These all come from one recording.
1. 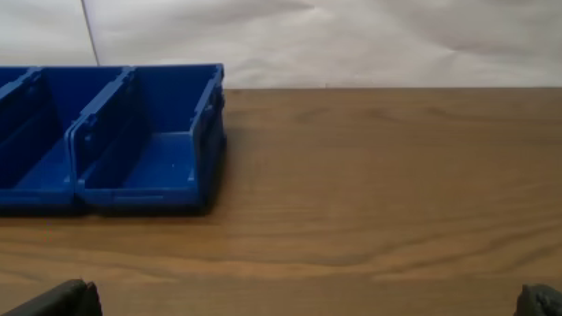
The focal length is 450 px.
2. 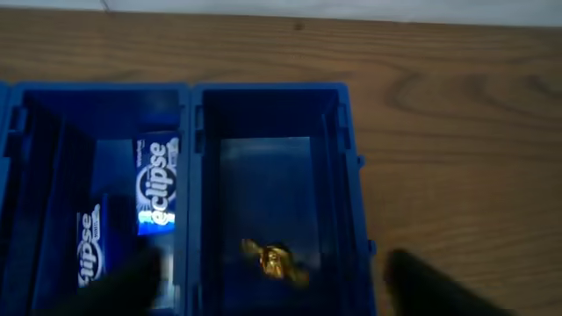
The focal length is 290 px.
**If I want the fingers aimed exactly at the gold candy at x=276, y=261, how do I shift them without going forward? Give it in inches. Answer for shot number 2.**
Left by 0.2 inches, down by 3.7 inches

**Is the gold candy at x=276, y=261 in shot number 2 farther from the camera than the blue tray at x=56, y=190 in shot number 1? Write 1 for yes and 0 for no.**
0

